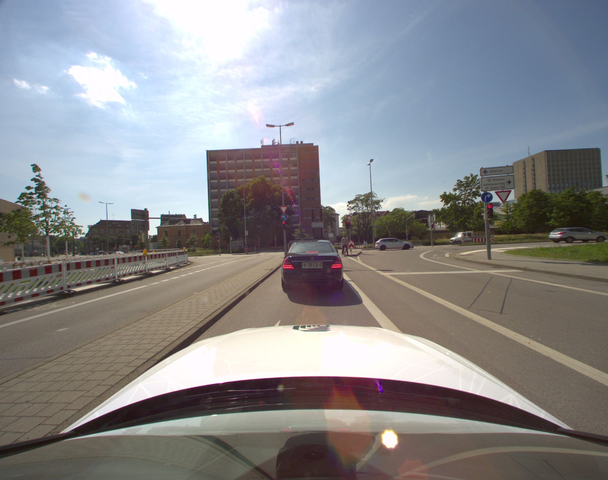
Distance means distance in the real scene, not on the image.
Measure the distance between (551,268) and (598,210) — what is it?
70995 mm

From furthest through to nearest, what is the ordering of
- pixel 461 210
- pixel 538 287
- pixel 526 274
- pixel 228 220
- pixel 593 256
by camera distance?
pixel 228 220
pixel 461 210
pixel 593 256
pixel 526 274
pixel 538 287

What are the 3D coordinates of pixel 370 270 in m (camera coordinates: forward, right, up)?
(10.94, 2.99, -1.50)

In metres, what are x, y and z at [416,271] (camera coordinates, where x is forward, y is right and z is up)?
(10.37, 4.94, -1.46)

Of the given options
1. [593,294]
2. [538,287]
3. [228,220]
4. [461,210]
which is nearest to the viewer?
[593,294]

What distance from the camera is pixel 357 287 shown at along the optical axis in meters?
7.12

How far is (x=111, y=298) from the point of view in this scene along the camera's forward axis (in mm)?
6993

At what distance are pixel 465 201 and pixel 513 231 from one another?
21.5 metres

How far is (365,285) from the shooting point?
7.38 m

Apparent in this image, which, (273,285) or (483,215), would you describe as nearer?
(273,285)

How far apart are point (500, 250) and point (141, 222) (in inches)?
1397

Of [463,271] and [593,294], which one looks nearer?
[593,294]

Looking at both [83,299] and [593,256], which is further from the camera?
[593,256]

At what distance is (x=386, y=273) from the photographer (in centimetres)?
979

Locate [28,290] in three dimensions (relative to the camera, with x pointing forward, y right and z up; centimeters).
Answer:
(930, -1144, -209)

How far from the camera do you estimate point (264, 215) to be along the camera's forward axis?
57.6 metres

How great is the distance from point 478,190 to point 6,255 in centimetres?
4492

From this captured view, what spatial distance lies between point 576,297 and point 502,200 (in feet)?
29.9

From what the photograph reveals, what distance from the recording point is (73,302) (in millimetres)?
6715

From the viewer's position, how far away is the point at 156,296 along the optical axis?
22.2 feet

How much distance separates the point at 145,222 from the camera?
26.3m

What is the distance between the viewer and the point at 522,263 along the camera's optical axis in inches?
430

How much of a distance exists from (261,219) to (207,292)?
5361 centimetres
